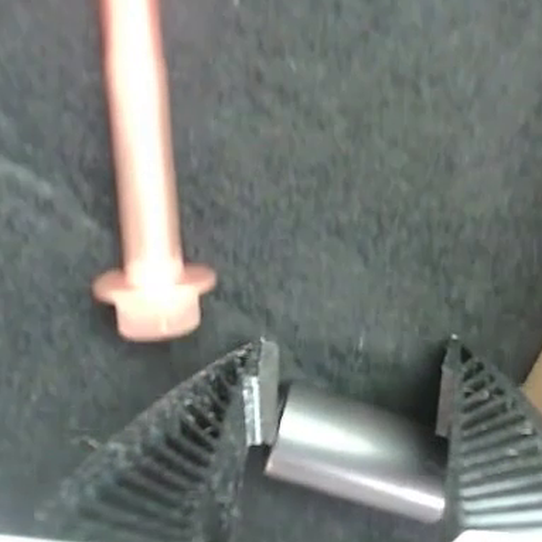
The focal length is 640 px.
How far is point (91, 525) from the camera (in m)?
0.085
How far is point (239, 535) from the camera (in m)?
0.157
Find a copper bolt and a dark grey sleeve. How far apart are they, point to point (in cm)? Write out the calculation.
Copper bolt: at (140, 132), depth ≈ 12.4 cm
Dark grey sleeve: at (351, 454), depth ≈ 13.0 cm
Difference in the image plane ≈ 7.6 cm
Depth difference = 13.0 - 12.4 = 0.6 cm
Straight-line distance = √(difference in the image plane² + depth difference²) = √(7.6² + 0.6²) = 7.6 cm
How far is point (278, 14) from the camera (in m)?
0.125
